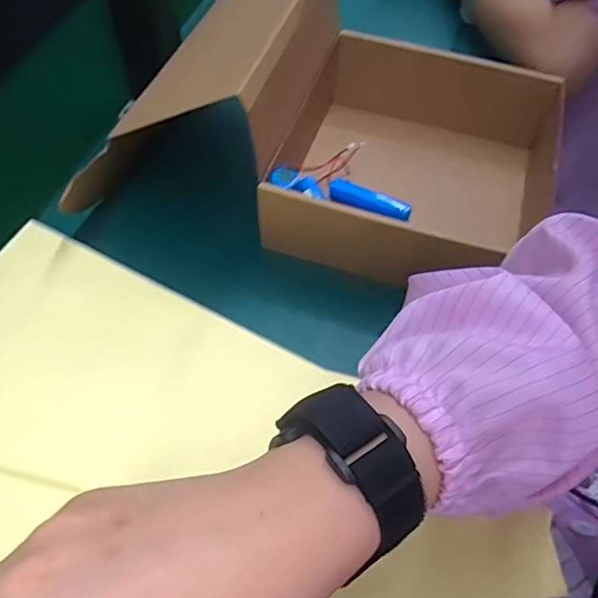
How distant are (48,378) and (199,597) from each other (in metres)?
0.24

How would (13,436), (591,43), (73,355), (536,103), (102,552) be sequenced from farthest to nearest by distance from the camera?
(591,43), (536,103), (73,355), (13,436), (102,552)

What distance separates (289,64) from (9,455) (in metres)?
0.34

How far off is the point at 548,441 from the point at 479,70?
14.24 inches

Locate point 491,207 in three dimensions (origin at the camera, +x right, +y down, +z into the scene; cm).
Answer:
(17.5, -8.4, 50.1)

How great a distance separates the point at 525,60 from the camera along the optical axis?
56.6 cm

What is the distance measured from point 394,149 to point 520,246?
27.0 cm

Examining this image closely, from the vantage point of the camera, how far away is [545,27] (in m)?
0.53

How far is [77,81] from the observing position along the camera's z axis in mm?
551

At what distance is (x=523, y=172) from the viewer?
49.6 cm

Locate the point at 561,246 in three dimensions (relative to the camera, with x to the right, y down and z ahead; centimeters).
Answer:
(12.1, -2.4, 25.4)

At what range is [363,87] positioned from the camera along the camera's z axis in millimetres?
519

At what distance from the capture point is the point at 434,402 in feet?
0.66

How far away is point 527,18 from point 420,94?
0.481ft

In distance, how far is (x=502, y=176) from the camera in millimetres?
494

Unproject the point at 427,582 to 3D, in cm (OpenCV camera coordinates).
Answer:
(6.8, 15.0, 28.9)

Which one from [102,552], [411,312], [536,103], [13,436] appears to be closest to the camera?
[102,552]

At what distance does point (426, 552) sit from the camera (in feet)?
0.97

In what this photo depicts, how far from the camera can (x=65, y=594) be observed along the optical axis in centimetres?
14.5

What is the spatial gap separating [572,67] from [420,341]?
466mm

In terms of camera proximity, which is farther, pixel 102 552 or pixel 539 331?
pixel 539 331

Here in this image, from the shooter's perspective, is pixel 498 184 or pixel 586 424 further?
pixel 498 184

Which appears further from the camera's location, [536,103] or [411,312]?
[536,103]
